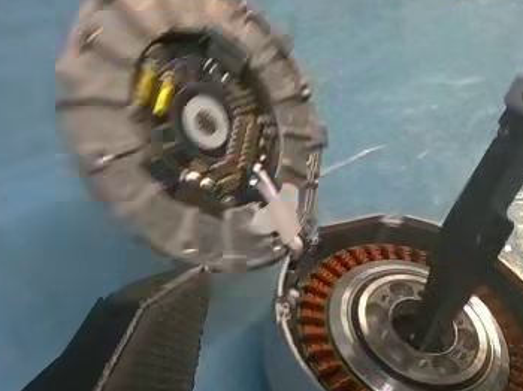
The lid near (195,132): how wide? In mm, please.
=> 86 mm
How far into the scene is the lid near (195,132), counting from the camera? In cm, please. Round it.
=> 17 cm
